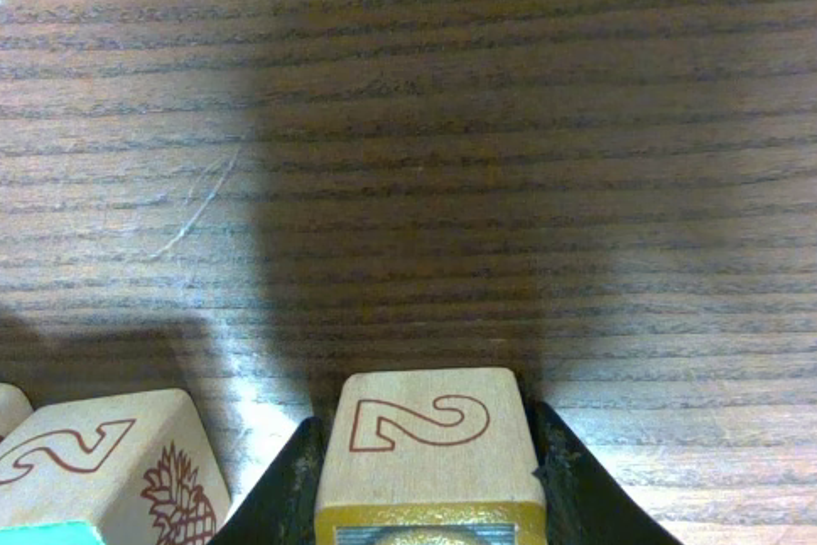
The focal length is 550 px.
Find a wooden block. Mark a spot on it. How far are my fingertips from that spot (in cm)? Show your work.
Where the fingertips would meet: at (410, 462), depth ≈ 9.5 cm
Wooden block: at (429, 488), depth ≈ 7.0 cm
Forward = object depth - fingertip depth = 7.0 - 9.5 = -2.5 cm
Right of the fingertips ≈ 0.2 cm
Down from the fingertips ≈ -0.6 cm
Straight-line distance = √(forward² + right² + down²) = √((-2.5)² + 0.2² + (-0.6)²) = 2.6 cm
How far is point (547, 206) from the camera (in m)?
0.084
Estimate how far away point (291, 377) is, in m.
0.096
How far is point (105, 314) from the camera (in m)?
0.093
